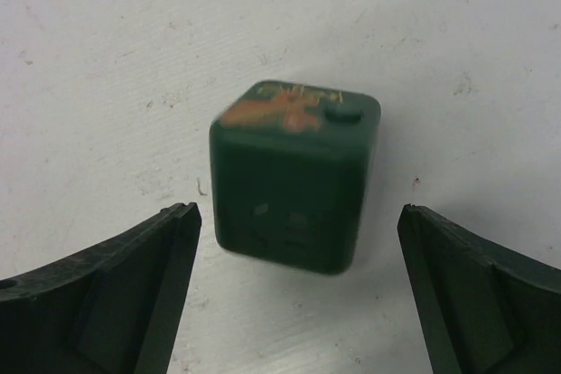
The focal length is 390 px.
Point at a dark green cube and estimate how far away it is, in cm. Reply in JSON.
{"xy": [294, 134], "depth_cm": 13.2}
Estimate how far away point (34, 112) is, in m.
0.23
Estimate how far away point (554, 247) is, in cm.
18.2
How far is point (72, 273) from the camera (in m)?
0.08
